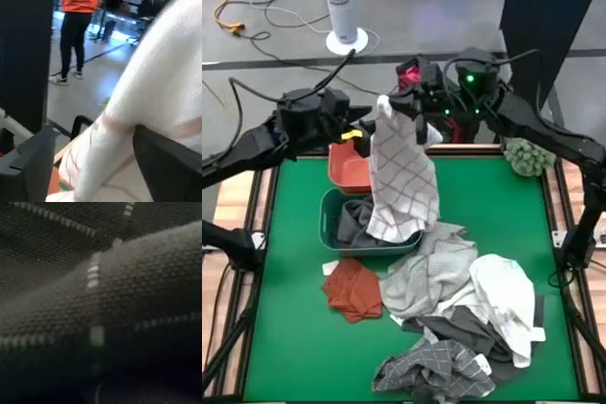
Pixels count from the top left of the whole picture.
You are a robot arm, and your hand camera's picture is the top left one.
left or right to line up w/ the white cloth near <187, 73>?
right
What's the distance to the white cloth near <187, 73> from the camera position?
approx. 8.9 centimetres
